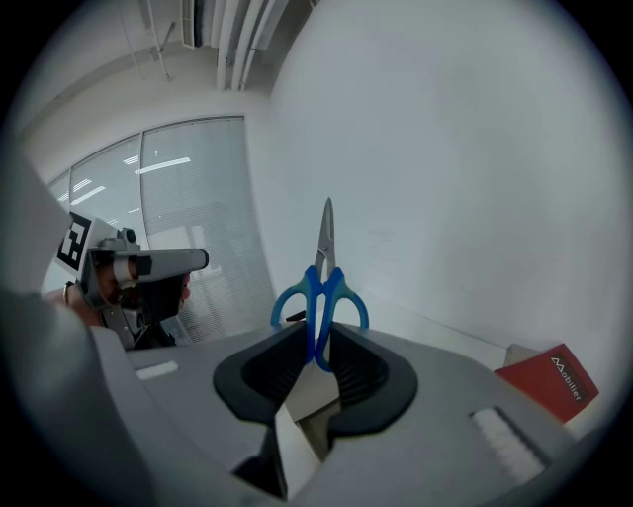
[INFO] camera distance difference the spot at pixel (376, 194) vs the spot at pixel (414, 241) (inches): 3
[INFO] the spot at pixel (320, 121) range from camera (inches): 25
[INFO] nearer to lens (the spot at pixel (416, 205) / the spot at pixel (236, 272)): spot at pixel (416, 205)
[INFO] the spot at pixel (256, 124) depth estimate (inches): 45
